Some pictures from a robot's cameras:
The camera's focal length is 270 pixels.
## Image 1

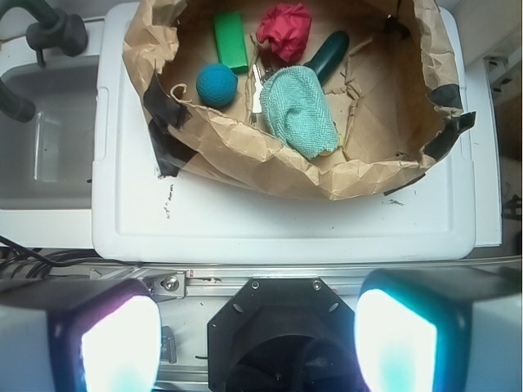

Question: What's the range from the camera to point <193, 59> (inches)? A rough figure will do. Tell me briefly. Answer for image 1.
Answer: The scene depth at point <193, 59> is 11 inches.

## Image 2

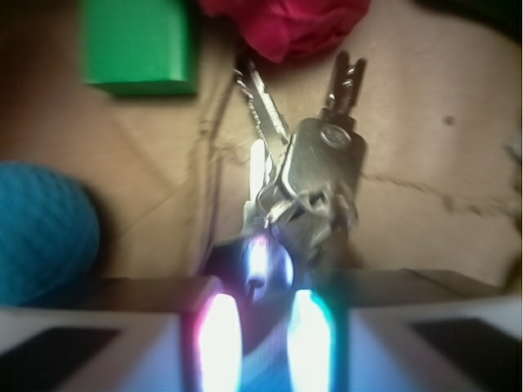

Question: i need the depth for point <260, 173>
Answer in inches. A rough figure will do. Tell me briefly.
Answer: Looking through the camera, point <260, 173> is about 3 inches away.

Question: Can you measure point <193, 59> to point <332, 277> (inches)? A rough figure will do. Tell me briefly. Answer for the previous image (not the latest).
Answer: Point <193, 59> and point <332, 277> sit about 11 inches from each other.

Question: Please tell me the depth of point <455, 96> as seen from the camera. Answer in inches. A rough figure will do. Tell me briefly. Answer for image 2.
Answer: The camera is separated from point <455, 96> by 3 inches.

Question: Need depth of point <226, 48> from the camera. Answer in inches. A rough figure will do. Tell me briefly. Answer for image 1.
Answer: Point <226, 48> sits 11 inches from the camera.

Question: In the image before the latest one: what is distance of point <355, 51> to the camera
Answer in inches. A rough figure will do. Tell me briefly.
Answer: Measured from the camera, point <355, 51> is 11 inches away.

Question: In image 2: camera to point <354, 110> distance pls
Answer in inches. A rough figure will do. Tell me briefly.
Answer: Point <354, 110> appears at a camera distance of 3 inches.

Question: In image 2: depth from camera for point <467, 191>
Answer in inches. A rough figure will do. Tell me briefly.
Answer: Measured from the camera, point <467, 191> is 3 inches away.

